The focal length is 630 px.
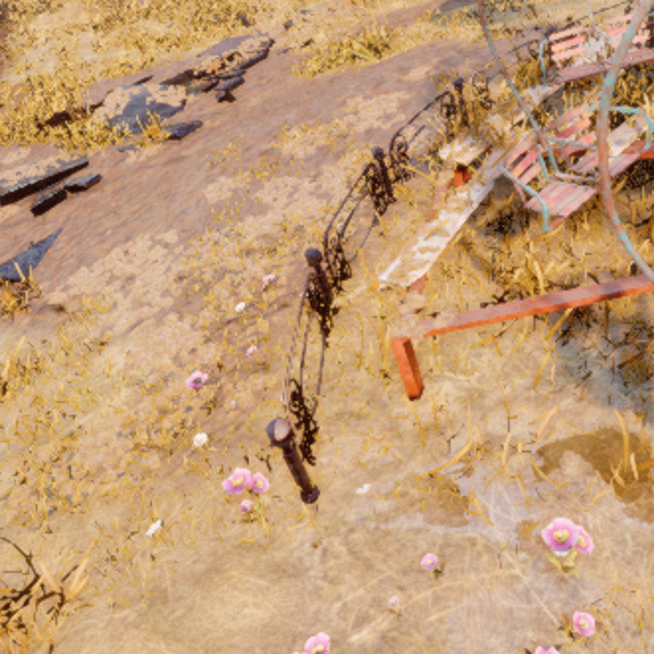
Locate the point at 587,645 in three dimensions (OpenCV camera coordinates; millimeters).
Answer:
(1414, 1670, 3529)

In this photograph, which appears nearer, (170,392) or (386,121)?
(170,392)

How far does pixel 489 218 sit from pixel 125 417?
4.08 metres

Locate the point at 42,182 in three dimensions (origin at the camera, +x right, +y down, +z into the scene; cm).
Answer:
(-503, -268, 1189)

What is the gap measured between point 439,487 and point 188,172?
747 centimetres

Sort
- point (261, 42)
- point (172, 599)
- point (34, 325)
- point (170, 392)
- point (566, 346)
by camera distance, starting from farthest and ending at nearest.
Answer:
point (261, 42) → point (34, 325) → point (170, 392) → point (566, 346) → point (172, 599)

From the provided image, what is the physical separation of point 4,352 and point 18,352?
0.23m

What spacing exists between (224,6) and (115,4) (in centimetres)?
618

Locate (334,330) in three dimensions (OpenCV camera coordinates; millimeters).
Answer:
(105, 3, 6055)

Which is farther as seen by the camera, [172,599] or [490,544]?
[172,599]

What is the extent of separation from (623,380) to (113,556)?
12.4ft

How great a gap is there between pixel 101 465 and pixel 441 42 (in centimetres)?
1025

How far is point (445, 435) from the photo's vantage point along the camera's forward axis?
4804 millimetres

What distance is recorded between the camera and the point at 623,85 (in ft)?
24.5

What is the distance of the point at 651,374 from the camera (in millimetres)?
4471

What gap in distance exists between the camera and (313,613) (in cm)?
418

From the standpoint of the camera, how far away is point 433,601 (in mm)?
3979

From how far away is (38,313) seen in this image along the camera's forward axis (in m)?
8.55

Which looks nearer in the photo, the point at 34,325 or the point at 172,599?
the point at 172,599

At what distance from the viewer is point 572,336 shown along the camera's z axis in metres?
4.98

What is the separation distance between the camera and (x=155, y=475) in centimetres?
541

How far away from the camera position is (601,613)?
11.5 ft

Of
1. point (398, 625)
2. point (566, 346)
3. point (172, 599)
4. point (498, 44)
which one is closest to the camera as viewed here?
point (398, 625)
